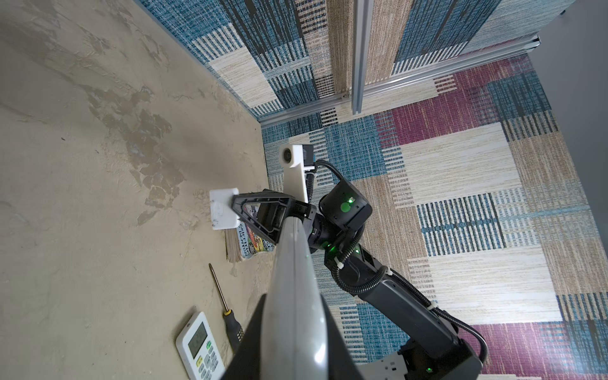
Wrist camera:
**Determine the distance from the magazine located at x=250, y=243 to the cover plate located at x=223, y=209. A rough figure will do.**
275 mm

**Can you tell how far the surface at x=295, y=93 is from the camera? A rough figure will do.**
773 mm

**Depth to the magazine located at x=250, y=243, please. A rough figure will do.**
517 mm

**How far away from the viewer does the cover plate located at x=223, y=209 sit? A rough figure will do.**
264 mm

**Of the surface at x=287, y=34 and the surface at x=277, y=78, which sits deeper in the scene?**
The surface at x=277, y=78

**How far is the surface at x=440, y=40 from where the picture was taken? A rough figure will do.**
621 mm

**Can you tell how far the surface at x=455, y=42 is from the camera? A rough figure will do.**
639 mm

